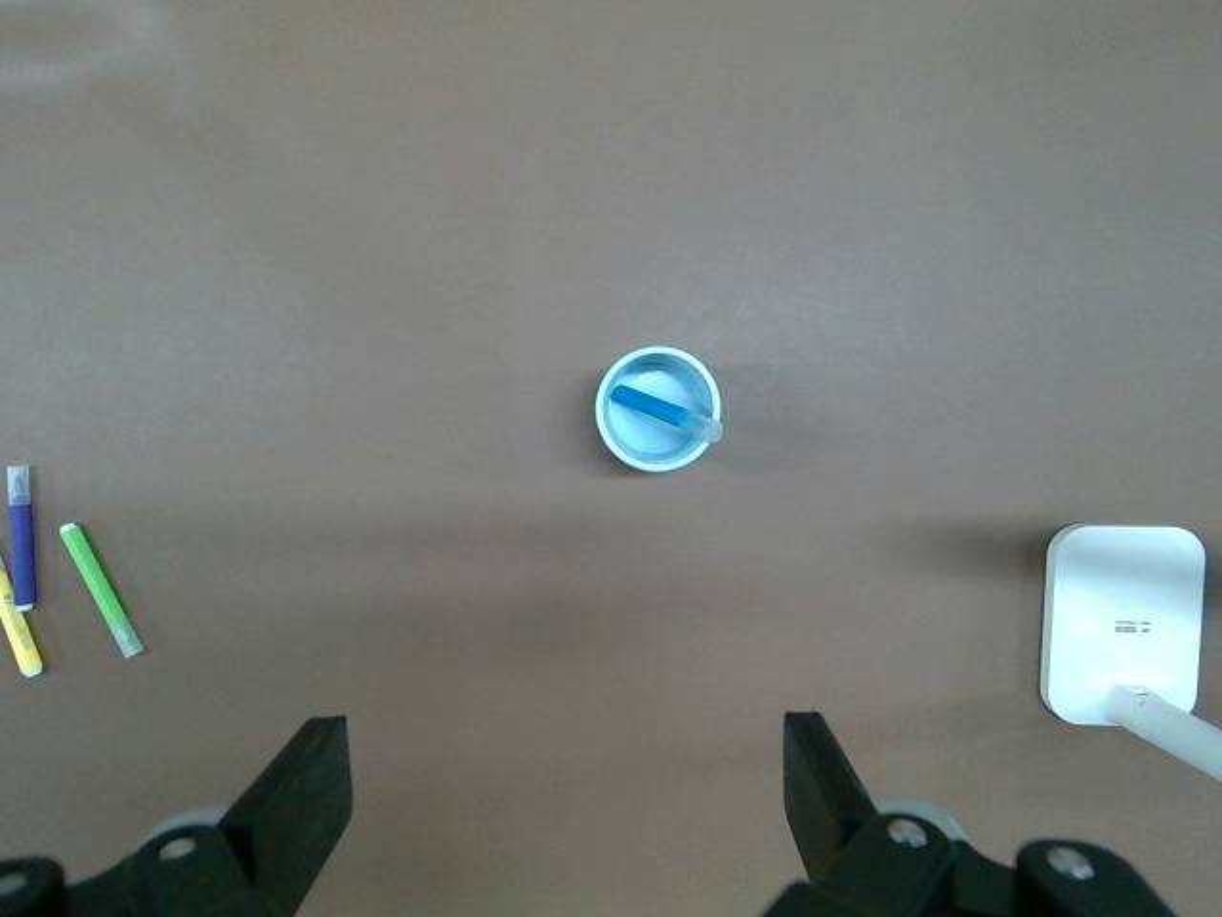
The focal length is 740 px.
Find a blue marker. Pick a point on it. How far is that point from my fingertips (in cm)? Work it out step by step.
Where the fingertips would meet: pixel (567, 730), depth ≈ 16.4 cm
Blue marker: pixel (20, 472), depth ≈ 65.3 cm
Ahead = object depth - fingertip depth = 65.3 - 16.4 = 48.9 cm
Right of the fingertips ≈ -52.1 cm
Down from the fingertips ≈ -5.0 cm
Total distance = sqrt(ahead^2 + right^2 + down^2) = sqrt(48.9^2 + (-52.1)^2 + (-5.0)^2) = 71.6 cm
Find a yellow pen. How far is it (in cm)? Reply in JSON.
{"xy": [14, 621], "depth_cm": 65.9}
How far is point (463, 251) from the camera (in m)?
0.624
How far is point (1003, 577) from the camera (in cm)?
61.9
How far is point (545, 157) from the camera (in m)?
0.614
